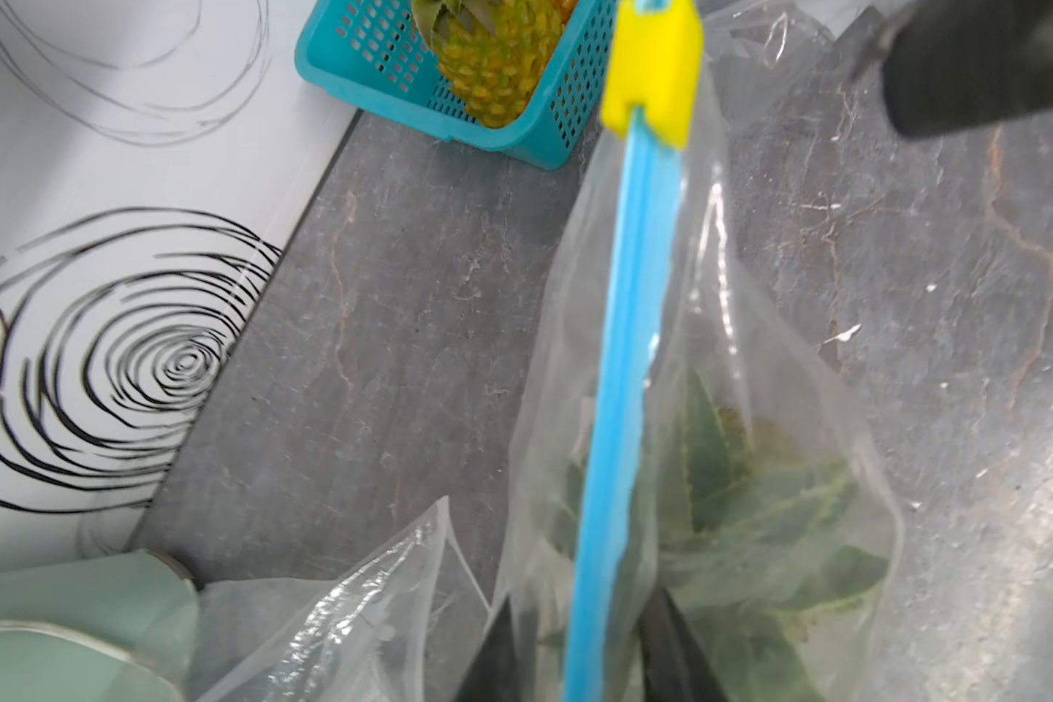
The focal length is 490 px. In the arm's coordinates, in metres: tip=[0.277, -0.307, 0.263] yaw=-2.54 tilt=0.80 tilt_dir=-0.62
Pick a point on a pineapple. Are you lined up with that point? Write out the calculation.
Pineapple: at (489, 24)
Going straight down, the gripper lands at: (713, 512)
Offset right in the picture: about -0.103 m
Offset up in the picture: about 0.277 m
Picture right, in the arm's axes = (cos(yaw), sin(yaw)) = (cos(-2.54), sin(-2.54)) = (-0.824, -0.566)
Picture up, in the arm's axes = (-sin(yaw), cos(yaw)) = (0.566, -0.824)
Move = offset right * picture right + offset up * picture up = -0.103 * (-0.824, -0.566) + 0.277 * (0.566, -0.824) = (0.242, -0.170) m
New position = tip + move = (0.277, -0.307) + (0.242, -0.170) = (0.519, -0.477) m
Length of the move = sqrt(0.242^2 + (-0.170)^2) = 0.296 m
Lined up (within 0.02 m)? 0.296 >= 0.02, so no
